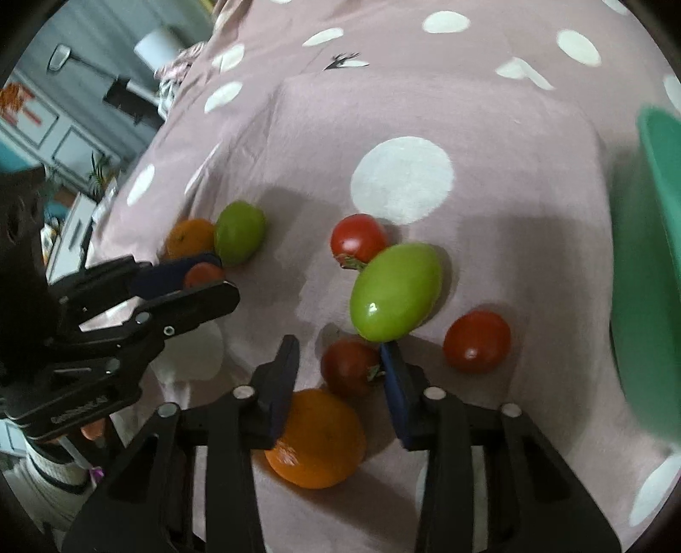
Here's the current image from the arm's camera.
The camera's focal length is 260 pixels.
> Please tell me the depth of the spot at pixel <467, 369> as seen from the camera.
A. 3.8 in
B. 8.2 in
A
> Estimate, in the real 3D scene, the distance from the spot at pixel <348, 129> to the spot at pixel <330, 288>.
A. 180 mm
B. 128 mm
B
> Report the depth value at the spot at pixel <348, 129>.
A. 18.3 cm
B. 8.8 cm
A
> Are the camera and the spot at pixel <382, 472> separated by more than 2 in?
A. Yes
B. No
A
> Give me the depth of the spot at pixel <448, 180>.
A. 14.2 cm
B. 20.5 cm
A
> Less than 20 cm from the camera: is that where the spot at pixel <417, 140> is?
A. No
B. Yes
B
